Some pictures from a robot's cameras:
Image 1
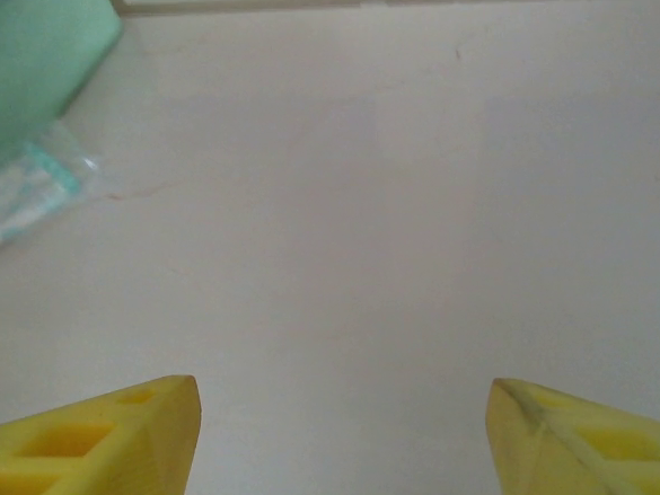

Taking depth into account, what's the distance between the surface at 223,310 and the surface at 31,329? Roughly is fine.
around 10 centimeters

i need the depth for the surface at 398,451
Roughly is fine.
around 17 centimeters

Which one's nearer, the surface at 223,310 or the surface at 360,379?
the surface at 360,379

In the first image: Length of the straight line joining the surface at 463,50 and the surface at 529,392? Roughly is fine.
around 30 centimeters

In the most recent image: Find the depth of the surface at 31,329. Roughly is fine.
around 23 centimeters

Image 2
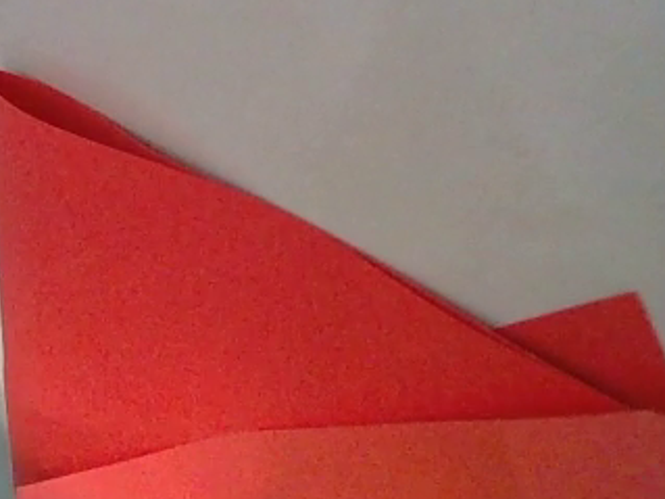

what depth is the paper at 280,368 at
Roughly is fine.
around 8 centimeters

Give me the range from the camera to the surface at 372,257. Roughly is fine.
around 7 centimeters

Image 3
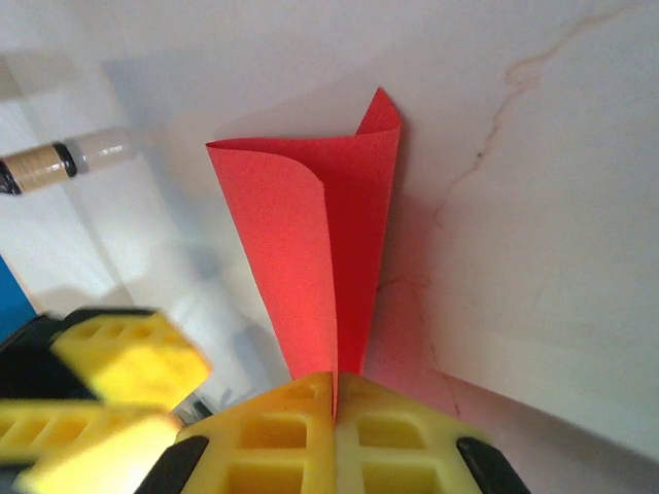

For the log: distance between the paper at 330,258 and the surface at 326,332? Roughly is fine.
around 3 centimeters

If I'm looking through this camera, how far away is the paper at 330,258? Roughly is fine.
around 9 centimeters

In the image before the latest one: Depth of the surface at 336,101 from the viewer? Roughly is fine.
around 7 centimeters

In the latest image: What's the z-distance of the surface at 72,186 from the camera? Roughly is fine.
around 64 centimeters

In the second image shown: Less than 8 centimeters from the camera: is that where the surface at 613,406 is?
yes

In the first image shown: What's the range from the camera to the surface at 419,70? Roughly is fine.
around 31 centimeters

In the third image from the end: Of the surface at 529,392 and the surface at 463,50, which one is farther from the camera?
the surface at 463,50

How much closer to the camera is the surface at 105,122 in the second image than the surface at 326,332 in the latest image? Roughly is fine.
2 centimeters

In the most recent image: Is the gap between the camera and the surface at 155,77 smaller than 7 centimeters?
no

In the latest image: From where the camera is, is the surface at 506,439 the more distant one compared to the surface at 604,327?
yes

